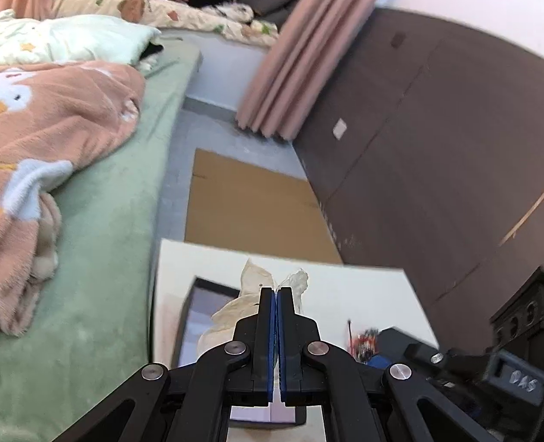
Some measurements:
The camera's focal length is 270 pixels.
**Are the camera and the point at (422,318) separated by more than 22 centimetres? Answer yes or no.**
yes

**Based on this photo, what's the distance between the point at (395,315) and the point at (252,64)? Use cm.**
My estimate is 158.3 centimetres.

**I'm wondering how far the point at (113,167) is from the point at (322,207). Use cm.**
About 116.1 centimetres, straight-line.

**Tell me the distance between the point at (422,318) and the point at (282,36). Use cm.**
Just about 148.9 centimetres.

